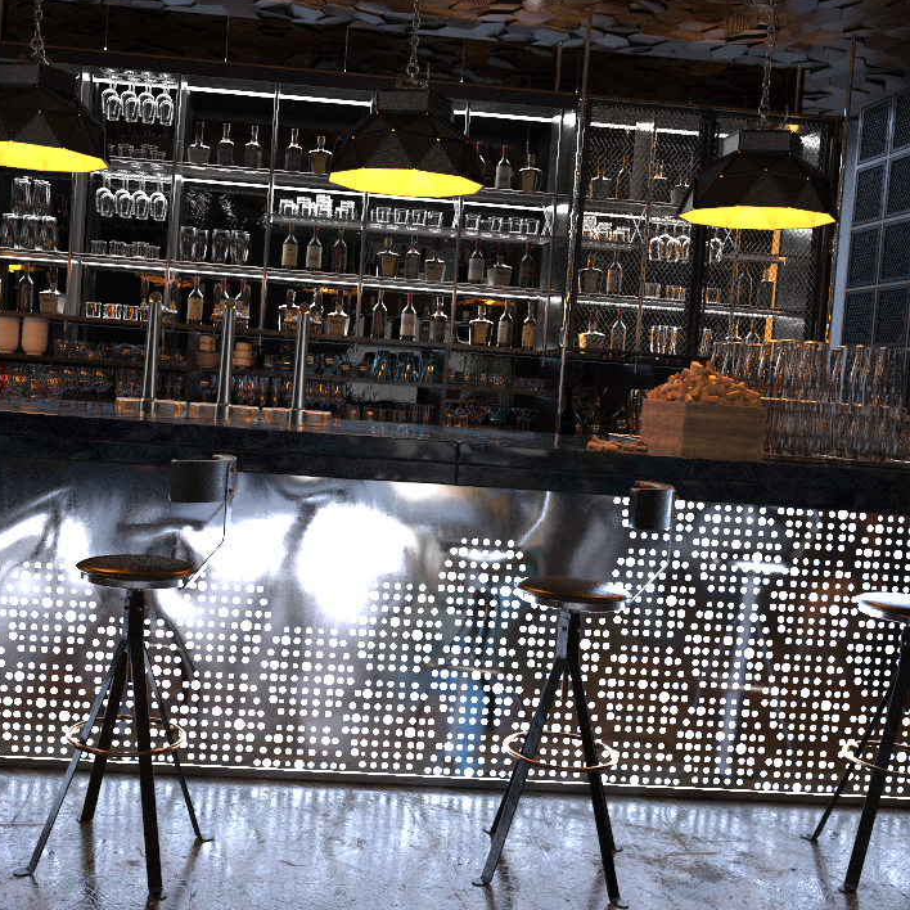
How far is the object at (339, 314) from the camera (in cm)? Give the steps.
Endpoints: (338, 290), (337, 337)
Real size ~ 27.9 cm
Apparent size = sqrt((338 - 337)**2 + (337 - 290)**2) = 47 px
Focal length ~ 1140 px
Depth = focal length * real size / apparent size = 1140 * 27.9 / 47 = 676.7 cm
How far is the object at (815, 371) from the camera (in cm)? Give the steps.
Endpoints: (818, 342), (817, 400)
Real size ~ 20.6 cm
Apparent size = sqrt((818 - 817)**2 + (400 - 342)**2) = 58 px
Depth = focal length * real size / apparent size = 1140 * 20.6 / 58 = 404.9 cm
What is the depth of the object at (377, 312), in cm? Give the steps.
Endpoints: (381, 290), (377, 338)
Real size ~ 29.0 cm
Apparent size = sqrt((381 - 377)**2 + (338 - 290)**2) = 48 px
Depth = focal length * real size / apparent size = 1140 * 29.0 / 48 = 688.8 cm
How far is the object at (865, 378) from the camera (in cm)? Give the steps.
Endpoints: (869, 347), (864, 404)
Real size ~ 20.5 cm
Apparent size = sqrt((869 - 864)**2 + (404 - 347)**2) = 57 px
Depth = focal length * real size / apparent size = 1140 * 20.5 / 57 = 410.0 cm
